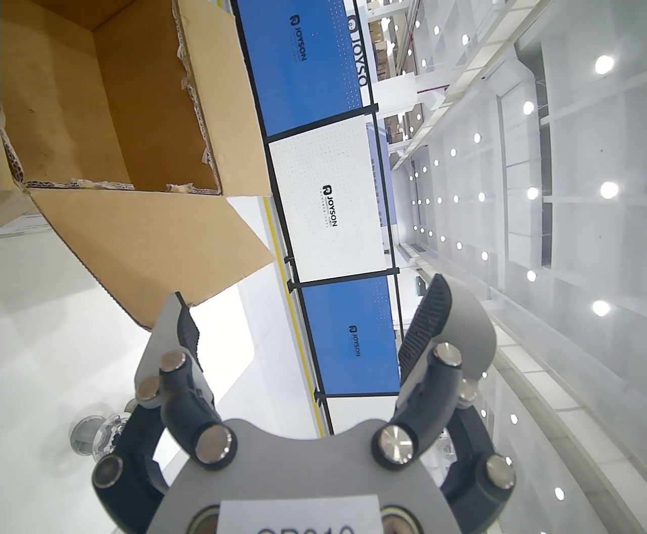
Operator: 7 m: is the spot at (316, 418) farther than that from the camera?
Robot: no
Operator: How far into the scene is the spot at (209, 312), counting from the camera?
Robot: 0.50 m
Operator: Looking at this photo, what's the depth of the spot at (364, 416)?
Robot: 2.97 m
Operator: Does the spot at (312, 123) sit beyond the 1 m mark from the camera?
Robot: yes
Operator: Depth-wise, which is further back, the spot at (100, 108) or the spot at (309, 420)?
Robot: the spot at (309, 420)
